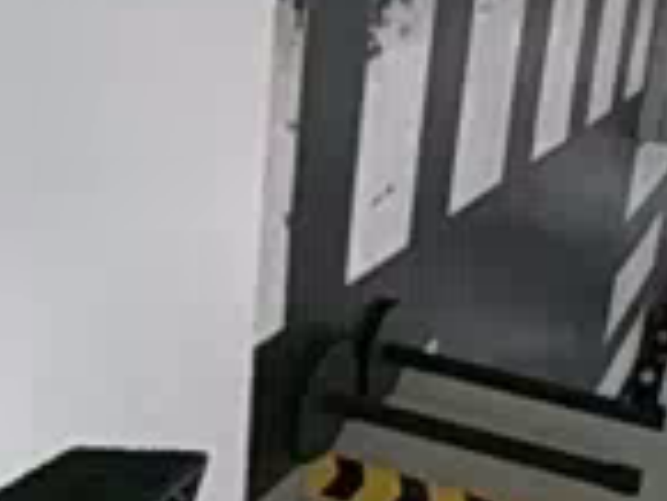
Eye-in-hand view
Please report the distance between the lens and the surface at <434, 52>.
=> Close to 2944 millimeters.
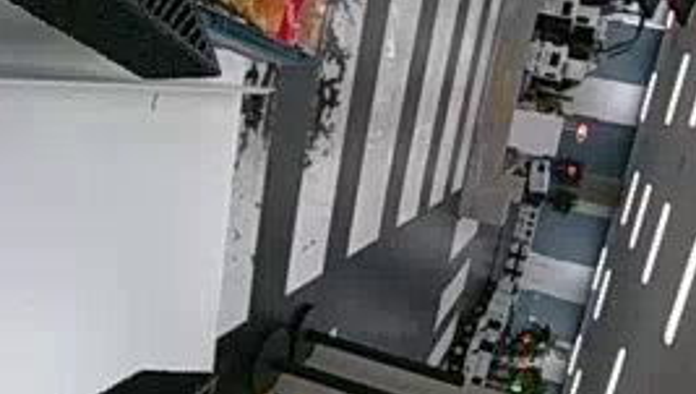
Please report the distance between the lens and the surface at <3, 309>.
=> Close to 451 millimeters.
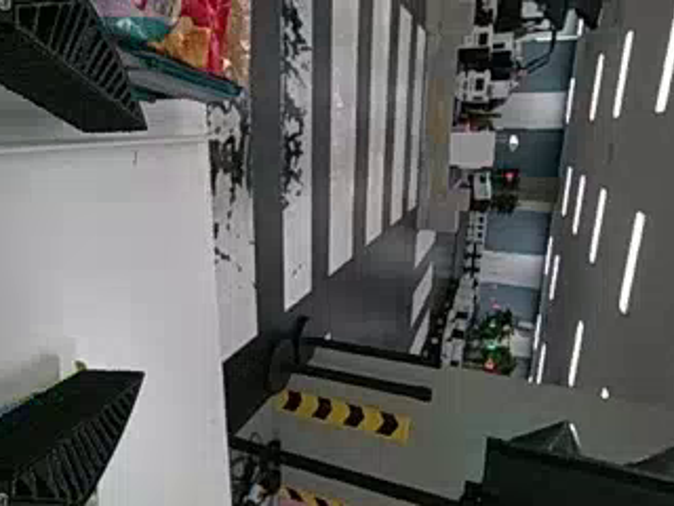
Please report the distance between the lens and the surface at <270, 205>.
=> Close to 2399 millimeters.
